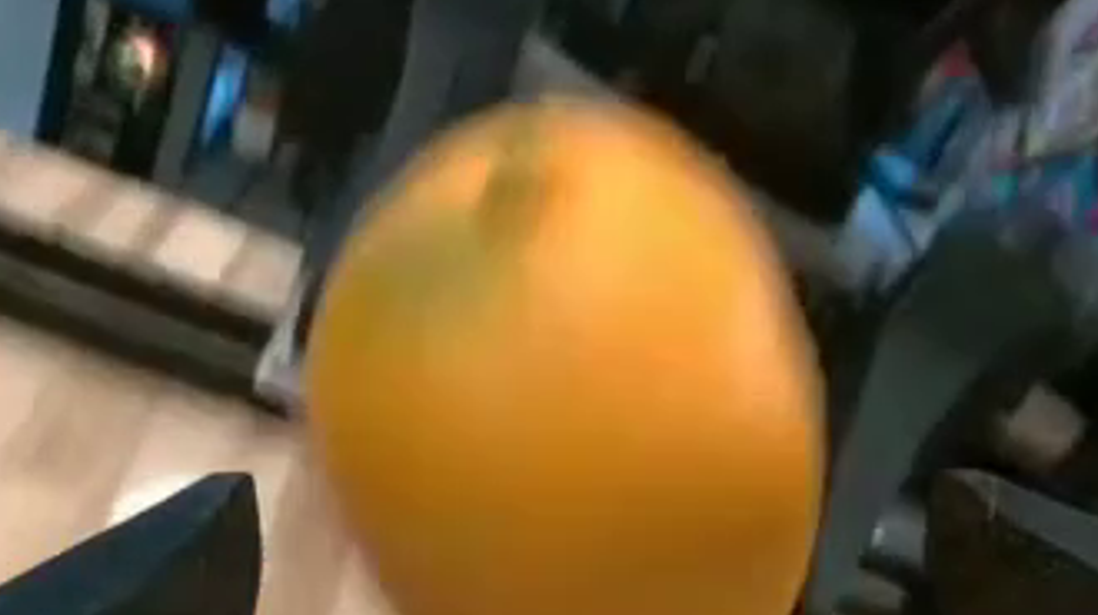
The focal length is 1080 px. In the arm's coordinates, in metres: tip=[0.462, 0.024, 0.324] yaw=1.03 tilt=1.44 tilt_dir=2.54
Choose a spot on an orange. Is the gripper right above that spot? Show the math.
Orange: pixel (567, 410)
Going straight down, the gripper lands at: (595, 528)
Error right in the picture: about -0.011 m
Error up in the picture: about -0.007 m (as if seen from straight overhead; perspective puts the point's pixel above the landing spot)
Picture right, in the arm's axes = (cos(yaw), sin(yaw)) = (cos(1.03), sin(1.03)) = (0.515, 0.857)
Picture up, in the arm's axes = (-sin(yaw), cos(yaw)) = (-0.857, 0.515)
Move = error right * picture right + error up * picture up = -0.011 * (0.515, 0.857) + (-0.007) * (-0.857, 0.515) = (0.000, -0.013) m
Goal = tip + move = (0.462, 0.024) + (0.000, -0.013) = (0.462, 0.011) m
Distance to move = sqrt(0.000^2 + (-0.013)^2) = 0.013 m
Lined up (within 0.02 m)? 0.013 < 0.02, so yes
